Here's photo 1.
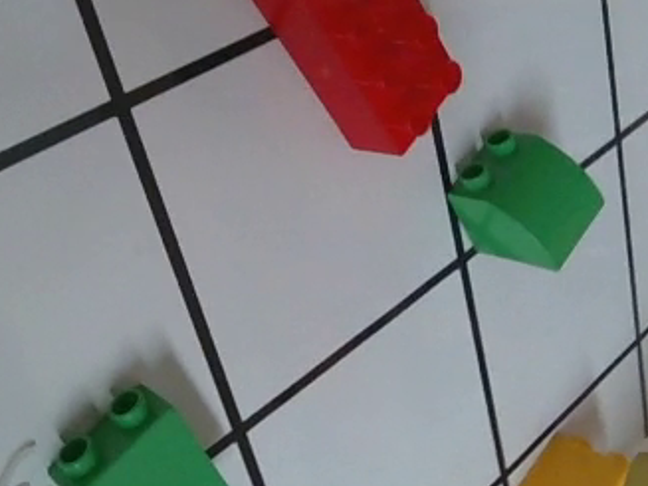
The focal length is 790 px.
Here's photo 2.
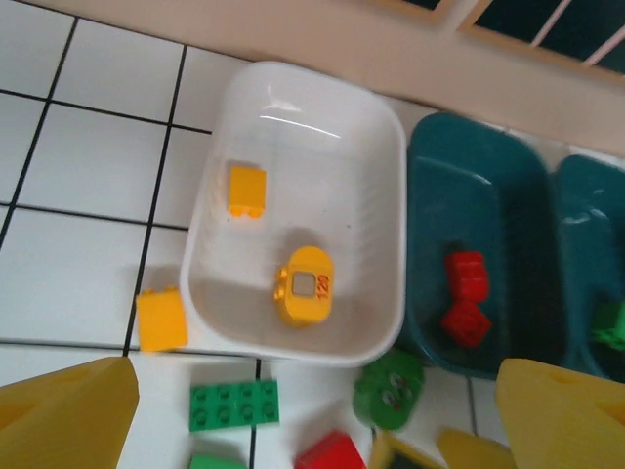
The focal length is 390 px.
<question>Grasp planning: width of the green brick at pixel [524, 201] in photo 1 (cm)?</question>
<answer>approximately 4.5 cm</answer>
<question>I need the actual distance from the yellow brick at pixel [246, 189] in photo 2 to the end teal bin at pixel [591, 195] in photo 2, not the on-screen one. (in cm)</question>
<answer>approximately 41.9 cm</answer>
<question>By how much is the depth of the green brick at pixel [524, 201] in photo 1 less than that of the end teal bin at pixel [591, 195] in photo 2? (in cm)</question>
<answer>22.3 cm</answer>
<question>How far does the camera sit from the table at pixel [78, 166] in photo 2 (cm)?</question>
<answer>approximately 31.7 cm</answer>
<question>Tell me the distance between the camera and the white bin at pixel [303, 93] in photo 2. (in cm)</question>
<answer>approximately 35.6 cm</answer>
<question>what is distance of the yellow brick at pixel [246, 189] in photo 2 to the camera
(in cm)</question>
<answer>approximately 33.6 cm</answer>
